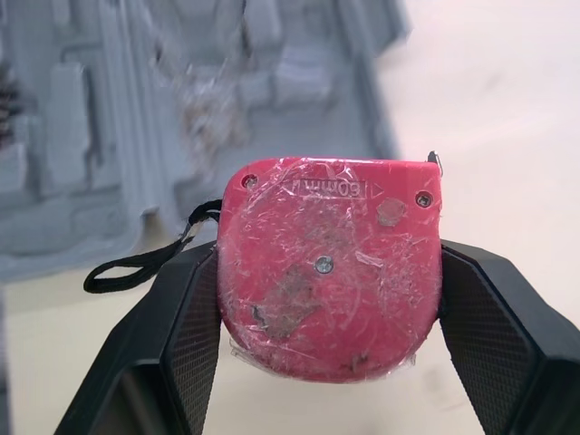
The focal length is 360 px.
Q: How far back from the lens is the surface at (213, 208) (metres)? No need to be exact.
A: 0.12 metres.
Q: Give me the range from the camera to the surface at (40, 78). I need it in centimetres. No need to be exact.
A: 19 centimetres.
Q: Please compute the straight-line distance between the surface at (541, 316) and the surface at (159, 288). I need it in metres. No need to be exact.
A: 0.07 metres.
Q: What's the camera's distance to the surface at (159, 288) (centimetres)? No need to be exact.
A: 7 centimetres.
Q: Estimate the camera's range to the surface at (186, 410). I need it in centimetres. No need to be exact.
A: 6 centimetres.
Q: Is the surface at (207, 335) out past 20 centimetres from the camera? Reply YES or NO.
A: NO.
